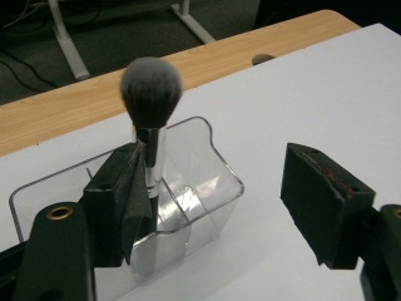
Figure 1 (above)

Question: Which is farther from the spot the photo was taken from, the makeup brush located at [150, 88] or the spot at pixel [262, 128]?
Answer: That's the spot at pixel [262, 128].

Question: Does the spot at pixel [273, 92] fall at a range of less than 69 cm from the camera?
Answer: Yes.

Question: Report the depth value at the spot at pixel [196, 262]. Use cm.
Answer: It's about 23.4 cm away.

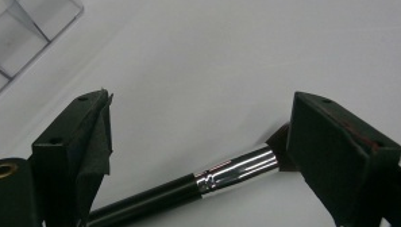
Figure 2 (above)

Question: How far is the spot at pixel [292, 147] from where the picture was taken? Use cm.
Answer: Close to 10.3 cm.

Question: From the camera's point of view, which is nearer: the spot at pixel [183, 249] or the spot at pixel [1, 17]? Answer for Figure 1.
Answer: The spot at pixel [183, 249] sits closer.

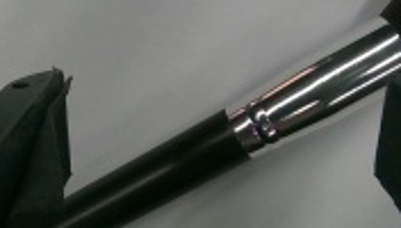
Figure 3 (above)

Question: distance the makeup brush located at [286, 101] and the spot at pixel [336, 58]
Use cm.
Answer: roughly 1.8 cm

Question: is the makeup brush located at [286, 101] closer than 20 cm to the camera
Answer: Yes.

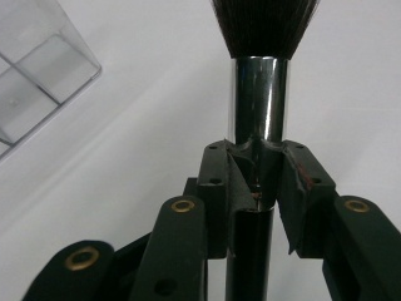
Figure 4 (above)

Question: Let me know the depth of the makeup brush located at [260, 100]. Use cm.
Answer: It's about 8.7 cm away.

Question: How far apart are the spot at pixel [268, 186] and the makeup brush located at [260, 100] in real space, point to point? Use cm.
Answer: Around 3.0 cm.

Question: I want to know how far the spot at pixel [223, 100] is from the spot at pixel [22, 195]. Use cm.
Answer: Around 15.1 cm, point to point.

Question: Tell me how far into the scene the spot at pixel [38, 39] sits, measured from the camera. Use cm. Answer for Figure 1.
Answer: Maybe 146.7 cm.

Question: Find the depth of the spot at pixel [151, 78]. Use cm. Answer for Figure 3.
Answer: Roughly 15.8 cm.

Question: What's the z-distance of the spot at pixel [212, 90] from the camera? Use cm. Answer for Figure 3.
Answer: 15.6 cm, roughly.

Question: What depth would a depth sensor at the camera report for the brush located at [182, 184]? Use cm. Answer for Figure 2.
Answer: Close to 18.3 cm.

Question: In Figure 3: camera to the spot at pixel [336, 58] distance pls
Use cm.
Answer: The spot at pixel [336, 58] sits about 13.7 cm away.

